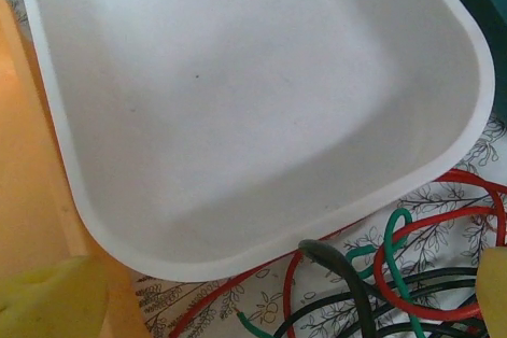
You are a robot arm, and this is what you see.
State the lateral offset of the oblong plastic tub at pixel <6, 221> with respect to the gripper tips. Left by 5.6 in
Along the direction of approach, how far does the white plastic tub at pixel <263, 66> lie ahead of the tips? About 6.0 in
gripper has to go right for the white plastic tub at pixel <263, 66>? No
